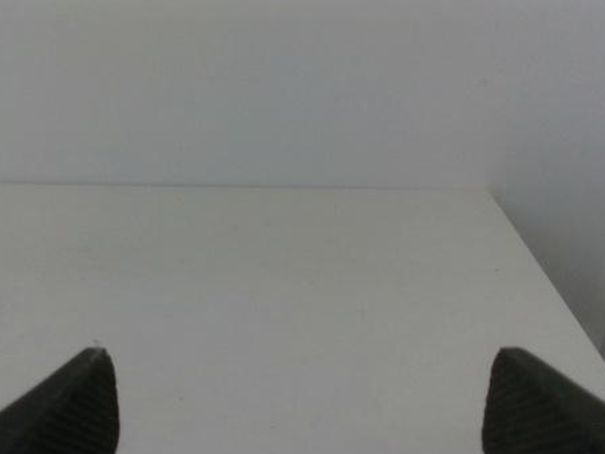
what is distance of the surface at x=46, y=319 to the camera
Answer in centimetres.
about 42.8 centimetres

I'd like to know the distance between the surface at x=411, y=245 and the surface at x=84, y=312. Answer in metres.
about 0.289 metres

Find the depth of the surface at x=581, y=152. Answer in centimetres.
about 65.0 centimetres

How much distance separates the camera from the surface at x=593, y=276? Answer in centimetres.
about 72.2 centimetres

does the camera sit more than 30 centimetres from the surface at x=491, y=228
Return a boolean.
true

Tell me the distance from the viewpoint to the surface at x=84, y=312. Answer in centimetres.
about 43.7 centimetres

